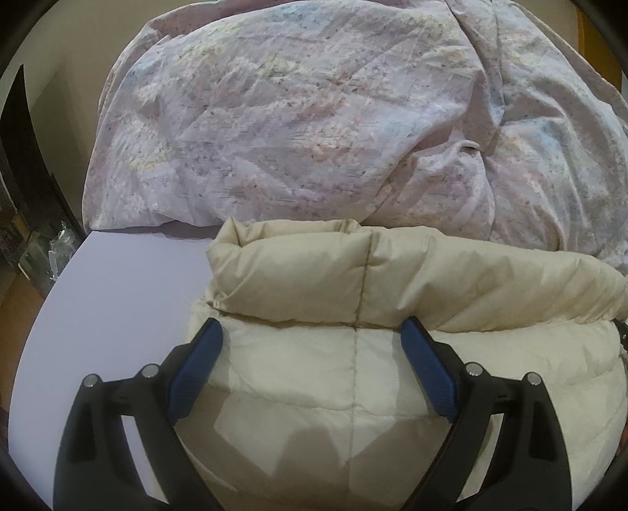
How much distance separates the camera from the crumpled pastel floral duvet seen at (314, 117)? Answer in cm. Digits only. 17.6
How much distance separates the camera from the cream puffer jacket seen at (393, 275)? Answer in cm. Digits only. 11.0
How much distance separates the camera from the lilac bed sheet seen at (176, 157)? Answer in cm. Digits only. 20.7
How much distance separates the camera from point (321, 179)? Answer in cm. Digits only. 19.2
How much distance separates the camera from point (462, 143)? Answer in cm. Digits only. 18.7
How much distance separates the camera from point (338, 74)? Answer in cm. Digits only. 16.3
